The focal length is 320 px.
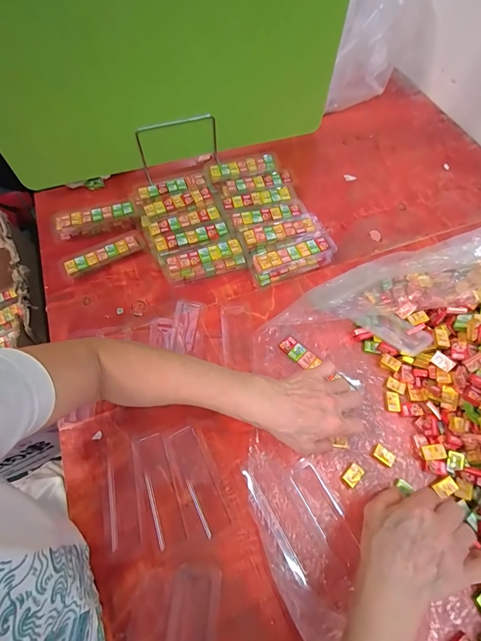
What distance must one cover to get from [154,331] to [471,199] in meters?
0.654

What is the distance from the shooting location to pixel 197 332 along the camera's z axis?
1.573 feet

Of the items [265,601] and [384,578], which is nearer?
[384,578]

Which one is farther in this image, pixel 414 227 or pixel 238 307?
pixel 414 227

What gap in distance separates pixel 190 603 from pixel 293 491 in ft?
0.517

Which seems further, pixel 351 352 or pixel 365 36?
pixel 365 36

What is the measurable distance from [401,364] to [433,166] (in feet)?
1.565

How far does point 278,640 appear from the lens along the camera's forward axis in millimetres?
324

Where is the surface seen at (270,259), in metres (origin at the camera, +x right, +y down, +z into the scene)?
(0.048, -0.098, 0.508)

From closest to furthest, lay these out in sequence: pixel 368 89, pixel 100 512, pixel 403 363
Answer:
pixel 100 512 → pixel 403 363 → pixel 368 89

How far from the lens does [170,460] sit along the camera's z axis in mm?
399

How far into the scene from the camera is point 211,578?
0.346 m

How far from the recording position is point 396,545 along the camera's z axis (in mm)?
300

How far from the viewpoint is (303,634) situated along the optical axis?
312mm

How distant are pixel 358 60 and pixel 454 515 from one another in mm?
864

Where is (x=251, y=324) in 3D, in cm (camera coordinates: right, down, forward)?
(1.7, 0.5, 49.1)

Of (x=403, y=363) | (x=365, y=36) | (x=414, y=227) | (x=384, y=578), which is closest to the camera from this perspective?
(x=384, y=578)

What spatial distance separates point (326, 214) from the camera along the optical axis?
590mm

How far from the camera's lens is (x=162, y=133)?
57.3 centimetres

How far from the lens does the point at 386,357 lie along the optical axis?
0.452m

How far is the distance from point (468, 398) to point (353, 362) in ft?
0.460

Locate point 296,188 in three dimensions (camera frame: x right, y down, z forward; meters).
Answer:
(0.105, -0.248, 0.599)

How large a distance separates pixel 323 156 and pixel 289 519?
2.166 feet
